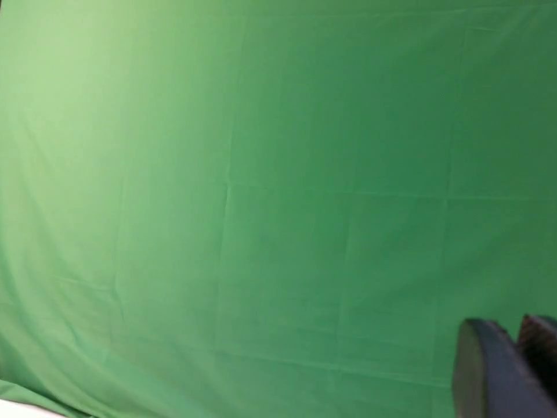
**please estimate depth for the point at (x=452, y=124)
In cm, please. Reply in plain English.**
From where the picture was taken, the point at (x=452, y=124) is about 69.9 cm away.

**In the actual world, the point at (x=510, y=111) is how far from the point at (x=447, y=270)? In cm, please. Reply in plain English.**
The distance of the point at (x=510, y=111) from the point at (x=447, y=270) is about 22.5 cm.

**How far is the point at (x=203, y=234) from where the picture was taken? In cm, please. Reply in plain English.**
The depth of the point at (x=203, y=234) is 82.9 cm.

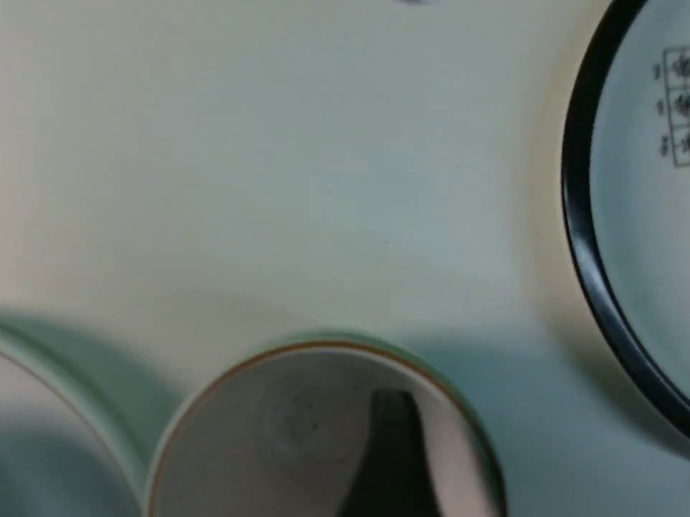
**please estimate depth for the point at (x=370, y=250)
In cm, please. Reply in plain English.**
From where the picture was taken, the point at (x=370, y=250) is about 21.3 cm away.

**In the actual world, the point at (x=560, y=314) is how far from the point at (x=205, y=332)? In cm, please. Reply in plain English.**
The distance of the point at (x=560, y=314) from the point at (x=205, y=332) is about 11.4 cm.

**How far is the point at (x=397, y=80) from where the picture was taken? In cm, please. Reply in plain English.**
The depth of the point at (x=397, y=80) is 21.5 cm.

